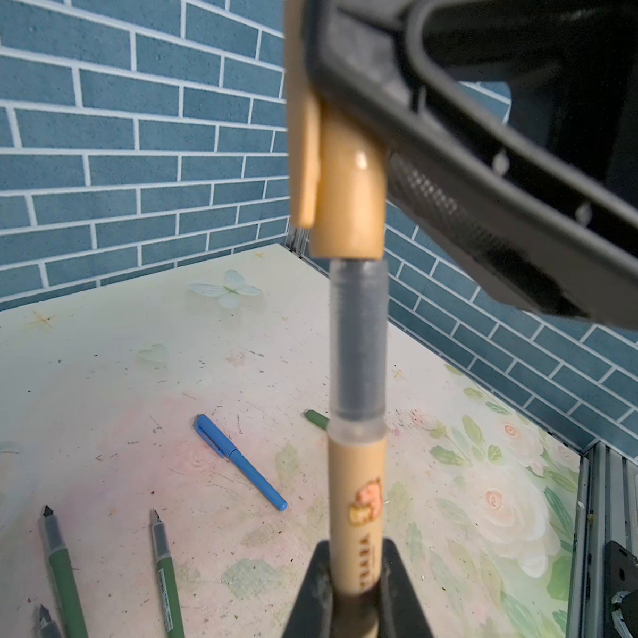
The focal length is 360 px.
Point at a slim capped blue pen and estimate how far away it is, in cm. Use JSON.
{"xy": [240, 462], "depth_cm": 37.9}
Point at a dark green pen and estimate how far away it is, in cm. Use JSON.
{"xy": [63, 568], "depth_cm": 26.9}
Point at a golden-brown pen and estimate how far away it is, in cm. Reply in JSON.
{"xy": [355, 497], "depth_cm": 7.0}
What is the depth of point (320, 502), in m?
0.383
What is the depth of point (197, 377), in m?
0.446
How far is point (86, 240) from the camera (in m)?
0.460
